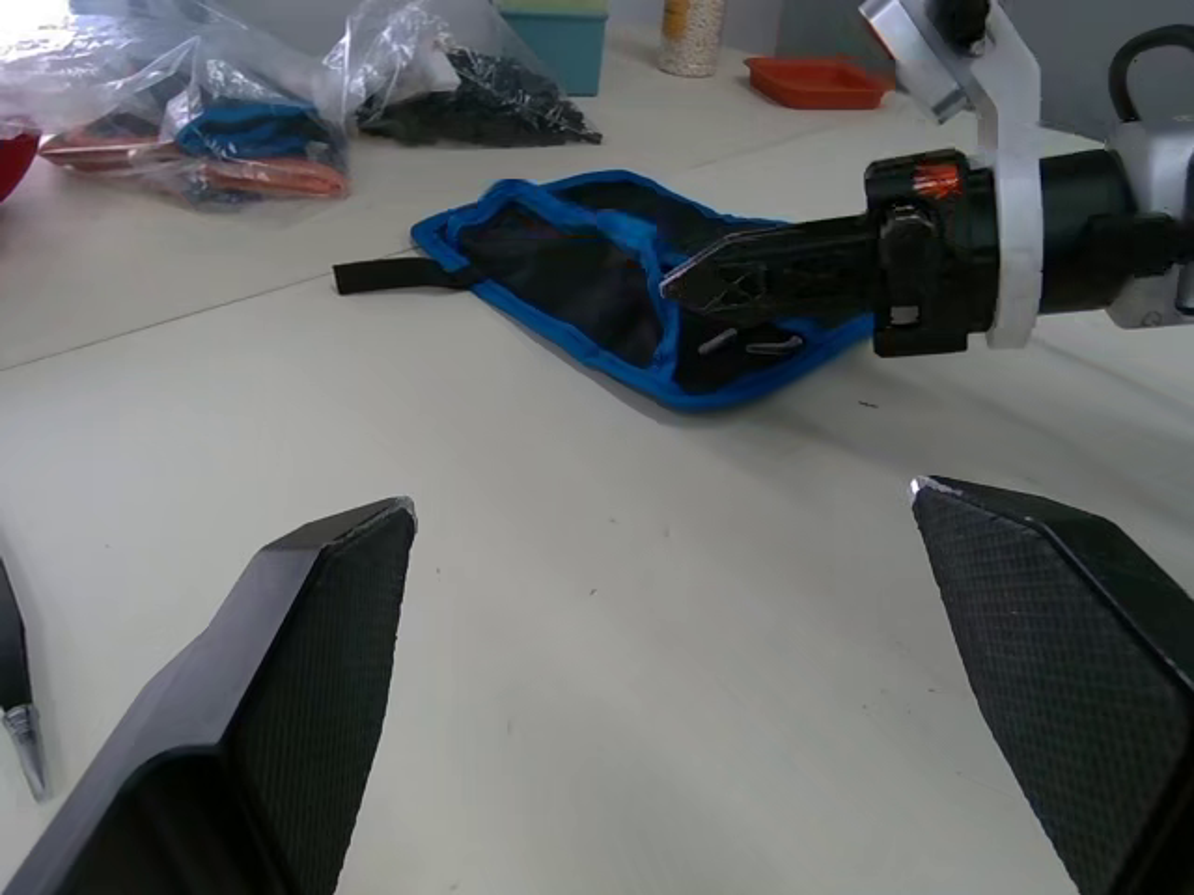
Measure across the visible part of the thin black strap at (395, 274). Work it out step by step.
Actual size ≈ 6.1 cm
Endpoints: (334, 277), (478, 272)
Apparent size = √((478 − 334)² + (277 − 272)²) = 144 px
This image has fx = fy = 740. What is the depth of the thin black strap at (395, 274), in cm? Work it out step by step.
Distance from the camera = focal length × actual size ÷ apparent size = 740 × 6.1 ÷ 144 = 31.3 cm
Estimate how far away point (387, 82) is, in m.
0.46
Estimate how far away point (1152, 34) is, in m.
0.23
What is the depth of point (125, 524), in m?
0.20
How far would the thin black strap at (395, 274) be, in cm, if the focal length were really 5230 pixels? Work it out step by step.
Distance from the camera = focal length × actual size ÷ apparent size = 5230 × 6.1 ÷ 144 = 221.5 cm
